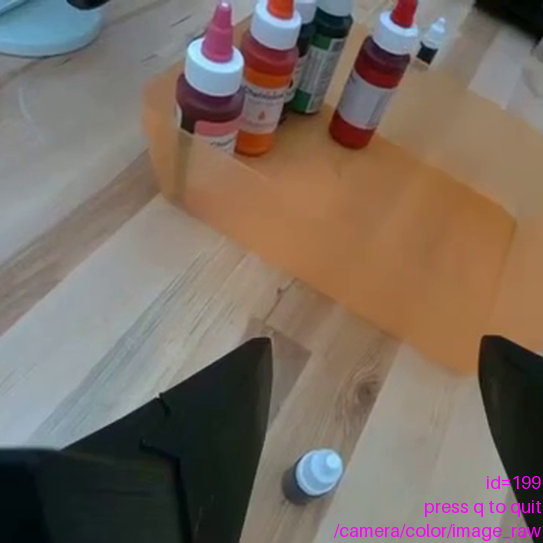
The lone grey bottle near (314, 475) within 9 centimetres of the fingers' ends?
no

